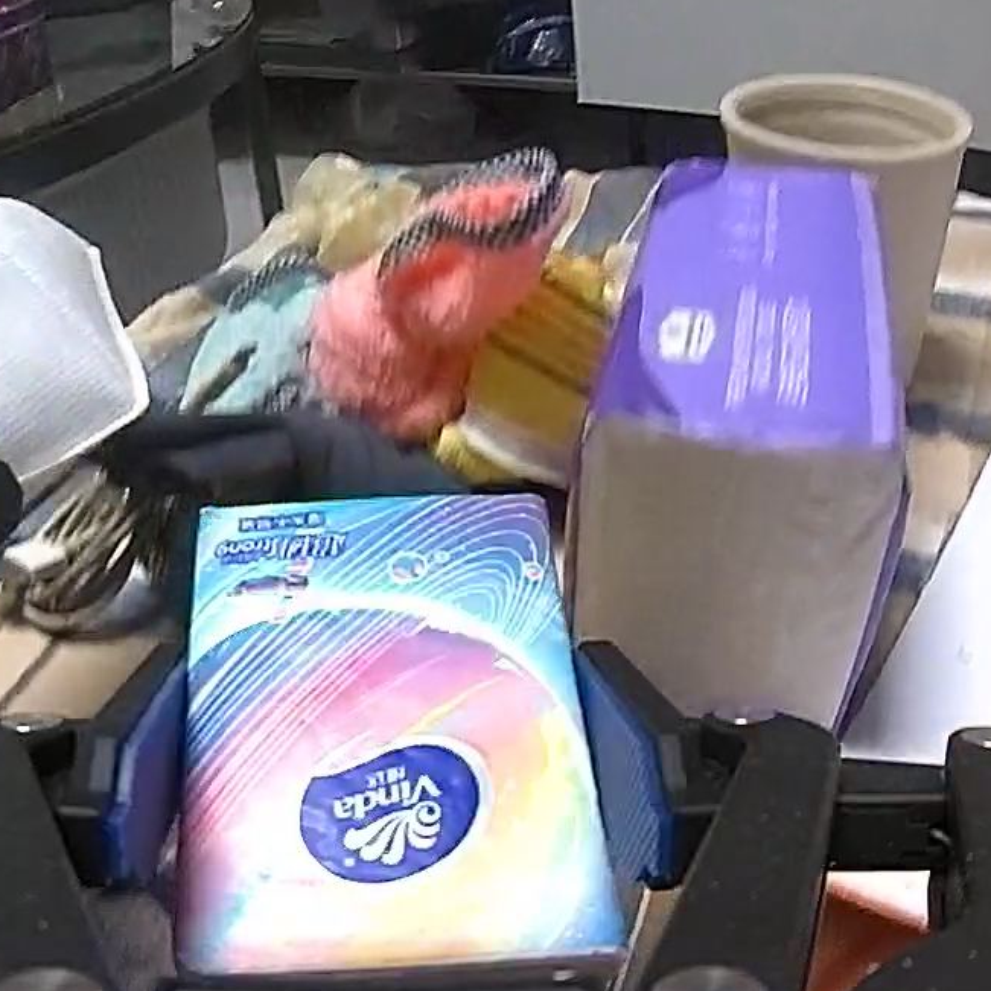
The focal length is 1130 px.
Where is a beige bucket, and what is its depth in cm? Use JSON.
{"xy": [859, 154], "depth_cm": 32.3}
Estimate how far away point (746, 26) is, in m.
1.204
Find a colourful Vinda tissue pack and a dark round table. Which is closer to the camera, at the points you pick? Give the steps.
Colourful Vinda tissue pack: at (395, 732), depth ≈ 11.9 cm
Dark round table: at (98, 124), depth ≈ 66.3 cm
Compare the depths: 11.9 < 66.3
Answer: colourful Vinda tissue pack
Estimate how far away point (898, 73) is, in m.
1.133
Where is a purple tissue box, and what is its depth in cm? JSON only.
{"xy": [752, 398], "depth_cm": 23.0}
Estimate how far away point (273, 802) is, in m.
0.113
